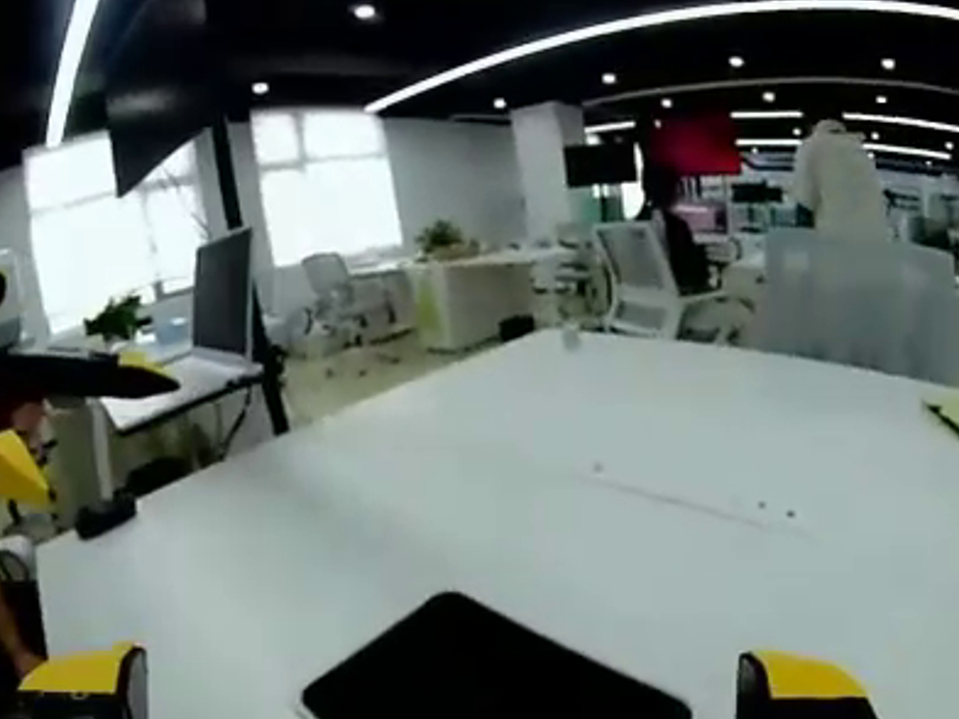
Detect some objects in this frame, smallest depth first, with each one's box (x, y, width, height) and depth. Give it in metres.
black computer monitor: [191, 227, 63, 133], 0.933 m
white office chair: [594, 223, 150, 119], 2.059 m
green potted plant: [83, 293, 69, 49], 2.486 m
black computer monitor: [563, 142, 76, 46], 3.474 m
white desk: [411, 247, 164, 105], 4.032 m
green potted plant: [416, 218, 59, 41], 4.296 m
white office chair: [301, 252, 95, 103], 4.386 m

